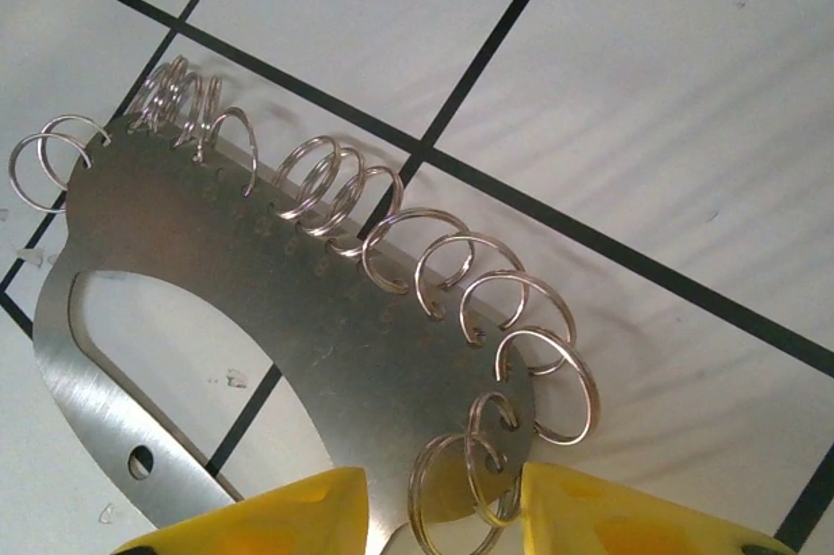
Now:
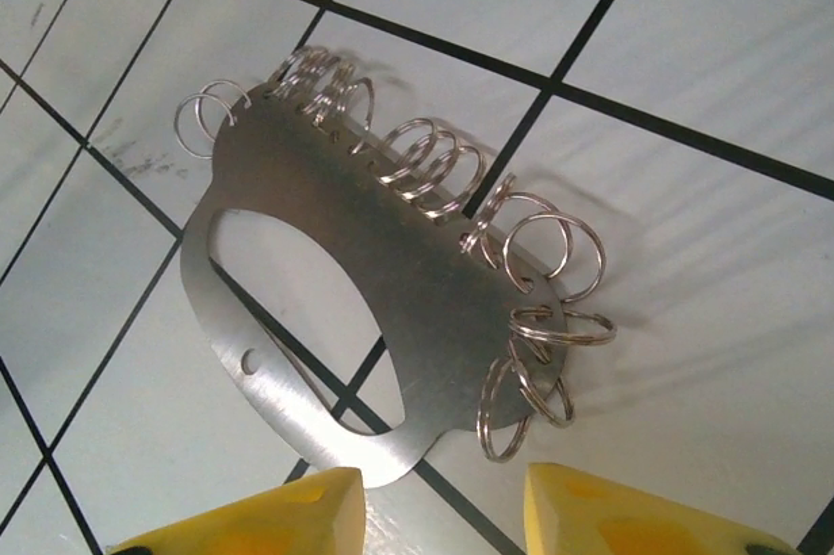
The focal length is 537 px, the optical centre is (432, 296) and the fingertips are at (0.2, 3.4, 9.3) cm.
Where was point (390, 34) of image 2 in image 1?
[250, 70]
